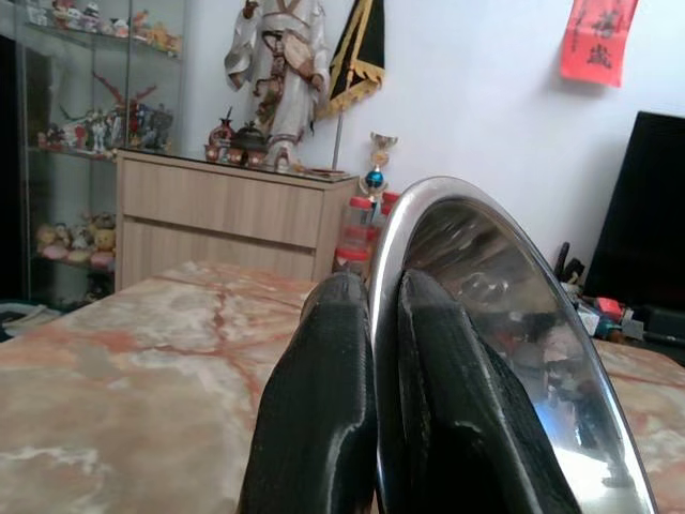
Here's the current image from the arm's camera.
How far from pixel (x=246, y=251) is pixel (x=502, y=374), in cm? Approximately 108.8 cm.
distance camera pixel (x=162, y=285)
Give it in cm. Approximately 67.7 cm.
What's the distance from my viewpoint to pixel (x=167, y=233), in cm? Approximately 114.4 cm.
